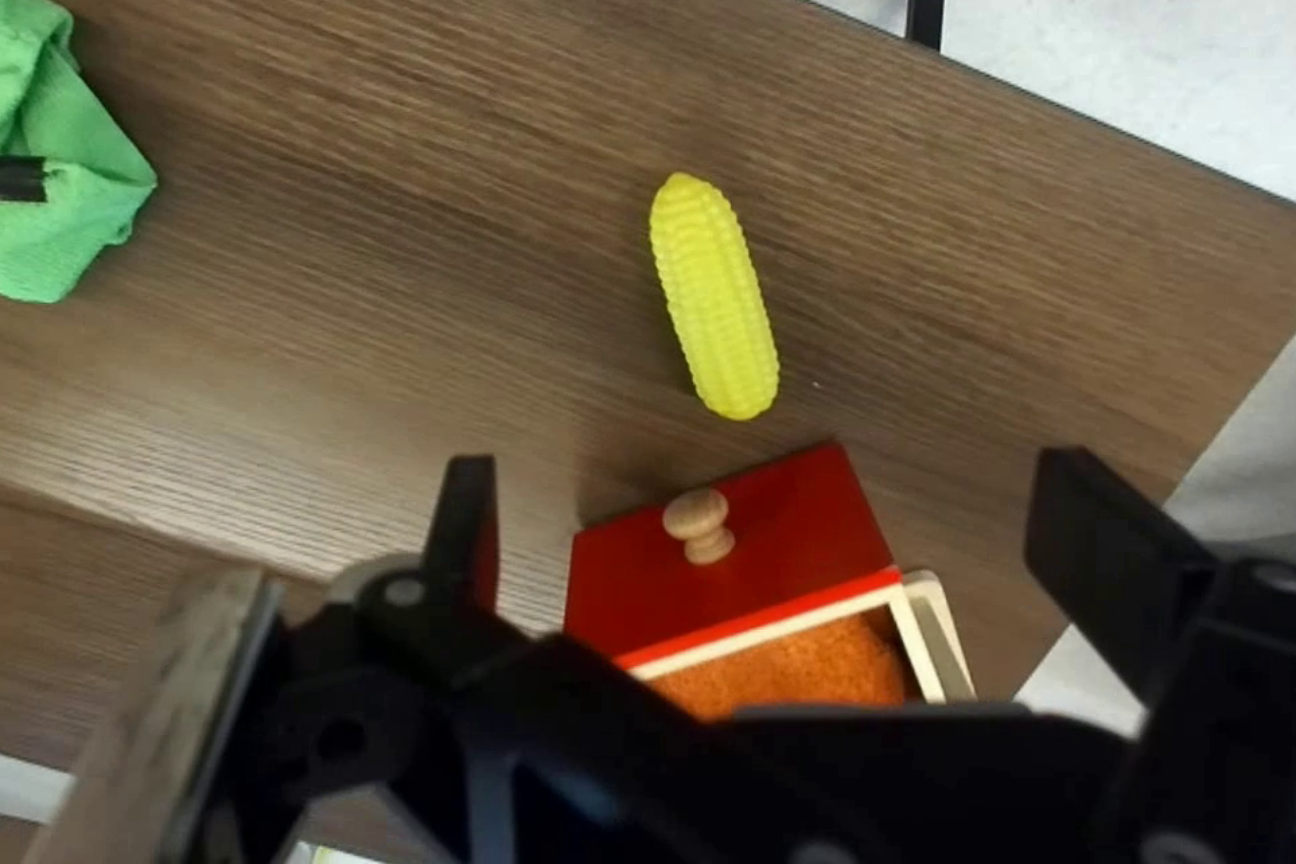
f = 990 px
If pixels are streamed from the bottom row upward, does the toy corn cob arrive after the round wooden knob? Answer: yes
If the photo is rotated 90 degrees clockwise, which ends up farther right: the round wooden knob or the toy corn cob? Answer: the toy corn cob
